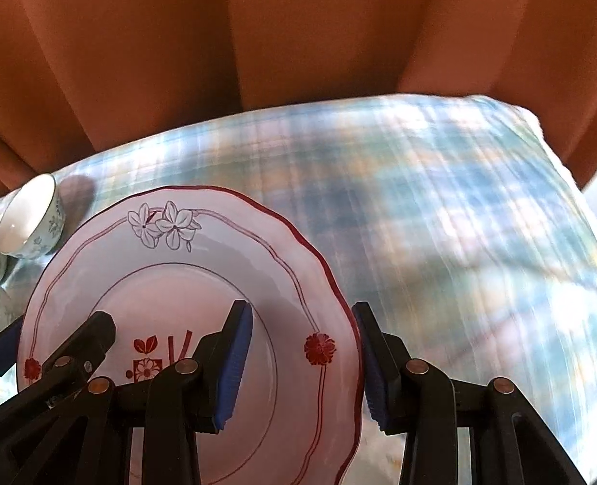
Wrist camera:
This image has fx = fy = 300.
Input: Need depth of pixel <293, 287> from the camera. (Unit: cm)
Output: Approximately 11.2 centimeters.
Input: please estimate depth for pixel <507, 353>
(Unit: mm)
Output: About 217 millimeters from the camera.
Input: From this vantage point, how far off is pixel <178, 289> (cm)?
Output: Maybe 13.7 centimeters.
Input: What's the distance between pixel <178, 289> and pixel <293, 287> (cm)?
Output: Around 6.3 centimeters, point to point.
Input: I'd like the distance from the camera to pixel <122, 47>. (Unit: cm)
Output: Close to 26.0 centimeters.
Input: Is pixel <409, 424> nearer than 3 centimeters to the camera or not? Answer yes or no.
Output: no
